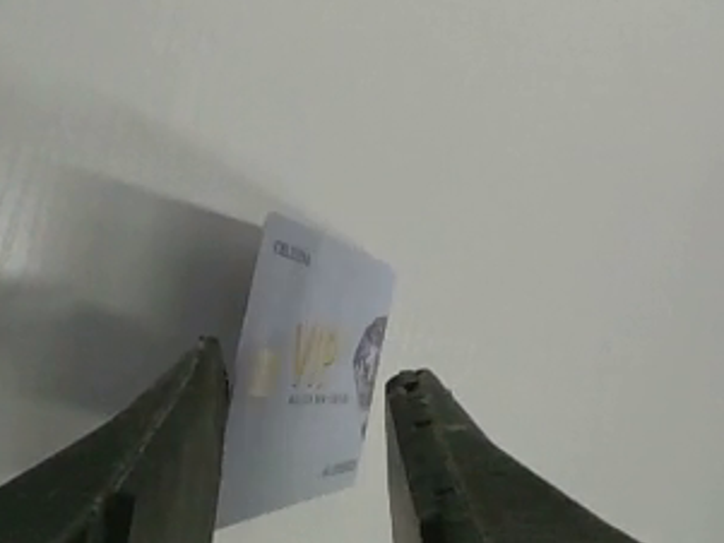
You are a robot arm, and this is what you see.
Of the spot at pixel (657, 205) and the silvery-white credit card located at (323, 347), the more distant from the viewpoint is the spot at pixel (657, 205).
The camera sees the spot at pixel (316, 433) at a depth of 0.211 metres.
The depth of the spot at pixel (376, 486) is 0.239 metres.
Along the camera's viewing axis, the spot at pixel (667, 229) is 0.369 metres out.
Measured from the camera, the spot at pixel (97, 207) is 0.166 metres away.
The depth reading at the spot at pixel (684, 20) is 0.360 metres.
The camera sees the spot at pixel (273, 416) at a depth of 0.197 metres.
